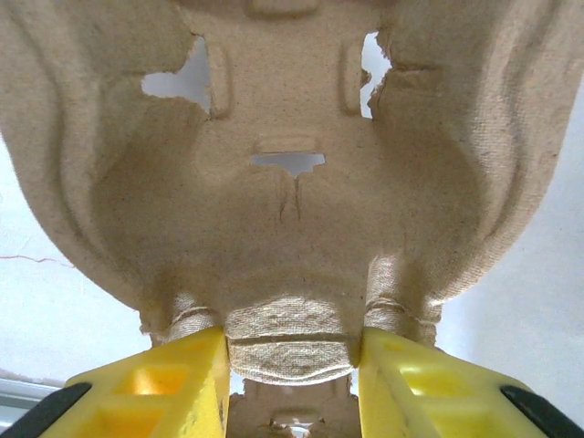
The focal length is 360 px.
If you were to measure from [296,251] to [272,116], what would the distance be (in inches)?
1.48

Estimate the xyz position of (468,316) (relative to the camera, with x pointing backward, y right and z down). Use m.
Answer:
(-0.167, 0.084, 0.046)

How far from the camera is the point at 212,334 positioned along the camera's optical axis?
0.09m

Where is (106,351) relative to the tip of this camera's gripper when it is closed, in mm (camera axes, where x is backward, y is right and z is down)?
(-73, -88, 29)

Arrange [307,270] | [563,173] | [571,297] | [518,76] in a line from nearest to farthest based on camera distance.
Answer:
[518,76], [307,270], [563,173], [571,297]

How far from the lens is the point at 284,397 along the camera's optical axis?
3.81 inches

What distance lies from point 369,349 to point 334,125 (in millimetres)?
57

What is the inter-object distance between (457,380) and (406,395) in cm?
1.5

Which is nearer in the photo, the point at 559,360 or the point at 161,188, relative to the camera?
the point at 161,188

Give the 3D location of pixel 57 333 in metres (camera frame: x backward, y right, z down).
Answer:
(-0.162, -0.106, 0.052)

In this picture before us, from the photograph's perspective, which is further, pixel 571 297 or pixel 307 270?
pixel 571 297

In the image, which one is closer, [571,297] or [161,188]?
[161,188]

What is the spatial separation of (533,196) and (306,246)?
47mm

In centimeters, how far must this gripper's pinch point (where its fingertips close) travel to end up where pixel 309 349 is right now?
1.1

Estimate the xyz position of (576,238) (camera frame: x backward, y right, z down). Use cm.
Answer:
(-15.4, 12.4, 0.8)

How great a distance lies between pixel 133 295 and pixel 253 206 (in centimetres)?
3.4

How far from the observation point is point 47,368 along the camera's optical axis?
0.557 feet

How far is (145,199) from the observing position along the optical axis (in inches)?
3.22

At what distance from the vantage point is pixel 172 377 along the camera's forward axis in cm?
7.2

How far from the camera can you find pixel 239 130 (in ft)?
0.31

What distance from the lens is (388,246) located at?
85 millimetres

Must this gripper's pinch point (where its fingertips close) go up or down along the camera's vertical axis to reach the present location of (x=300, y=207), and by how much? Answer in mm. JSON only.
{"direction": "up", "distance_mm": 36}

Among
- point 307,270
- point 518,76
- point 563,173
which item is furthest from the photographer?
point 563,173

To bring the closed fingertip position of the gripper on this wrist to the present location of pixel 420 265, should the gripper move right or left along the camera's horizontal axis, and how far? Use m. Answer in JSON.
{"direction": "right", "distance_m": 0.029}

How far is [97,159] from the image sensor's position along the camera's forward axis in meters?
0.07

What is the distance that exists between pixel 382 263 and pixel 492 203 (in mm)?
27

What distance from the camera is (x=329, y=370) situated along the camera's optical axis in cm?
8.5
